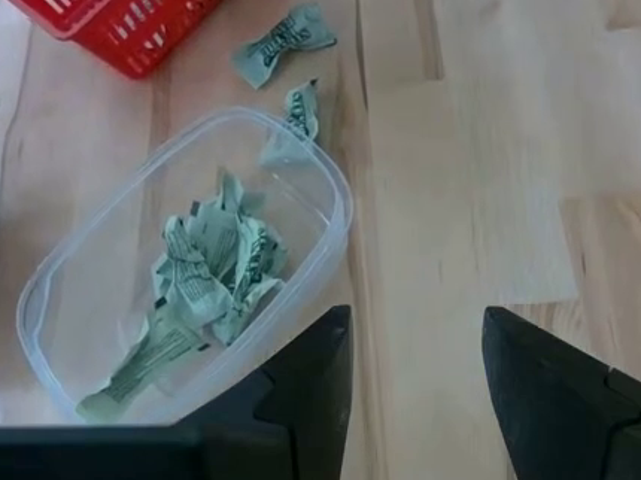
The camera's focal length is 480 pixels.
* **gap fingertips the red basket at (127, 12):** 0.253 m
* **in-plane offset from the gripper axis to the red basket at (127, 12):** left by 0.145 m, then up by 0.084 m
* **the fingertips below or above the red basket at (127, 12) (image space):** below
